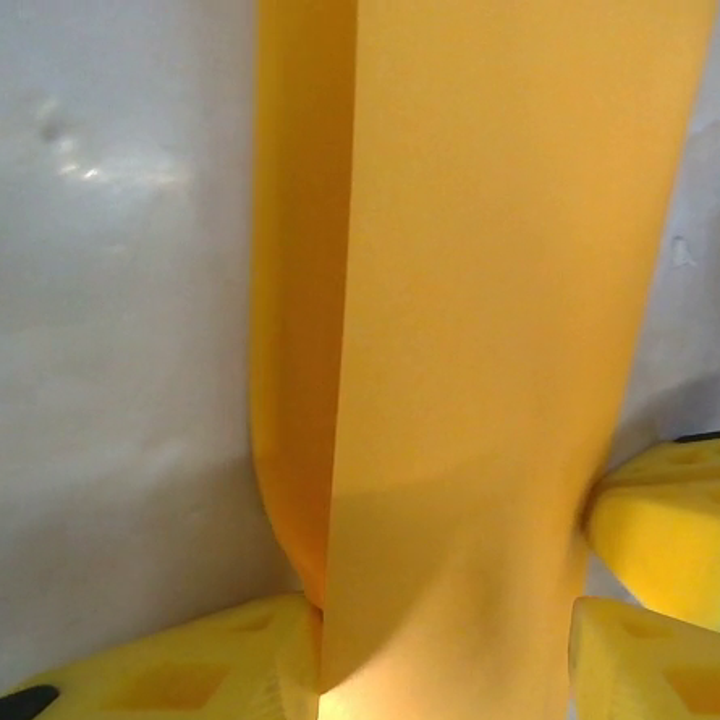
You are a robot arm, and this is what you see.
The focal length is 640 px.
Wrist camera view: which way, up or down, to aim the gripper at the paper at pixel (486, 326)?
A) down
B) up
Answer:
B
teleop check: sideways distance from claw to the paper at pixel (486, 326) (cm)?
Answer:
right 0.6 cm
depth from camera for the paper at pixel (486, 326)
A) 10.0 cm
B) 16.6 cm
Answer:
A
